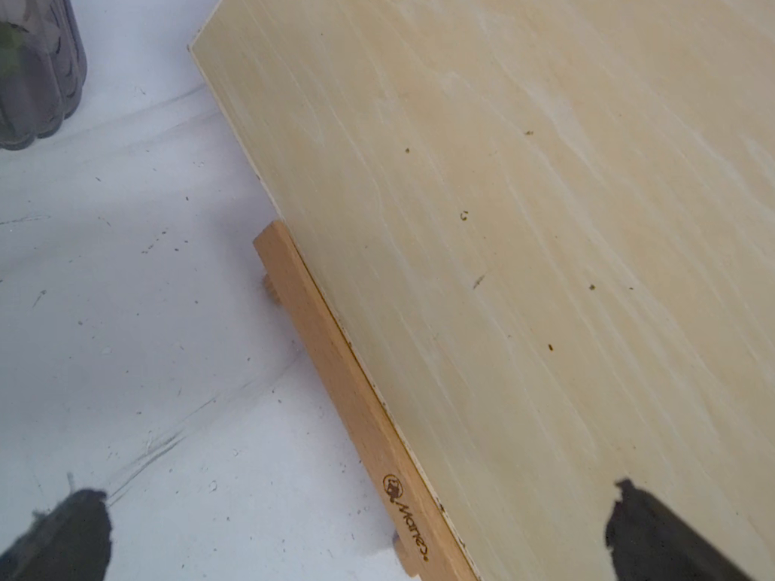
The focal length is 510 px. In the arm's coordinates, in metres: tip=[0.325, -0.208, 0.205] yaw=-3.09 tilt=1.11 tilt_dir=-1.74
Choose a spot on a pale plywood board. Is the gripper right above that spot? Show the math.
Pale plywood board: at (679, 48)
Where the gripper would land: (209, 564)
Gap right in the image ≈ 0.085 m
Gap up in the image ≈ 0.122 m
Image right, in the arm's axes = (cos(yaw), sin(yaw)) = (cos(-3.09), sin(-3.09)) = (-0.999, -0.052)
Image up, in the arm's axes = (-sin(yaw), cos(yaw)) = (0.052, -0.999)
Move = gap right × image right + gap up × image up = 0.085 × (-0.999, -0.052) + 0.122 × (0.052, -0.999) = (-0.079, -0.126) m
Goal = tip + move = (0.325, -0.208) + (-0.079, -0.126) = (0.246, -0.334) m
Distance to move = √((-0.079)² + (-0.126)²) = 0.149 m
Lined up (within 0.02 m)? 0.149 ≥ 0.02, so no
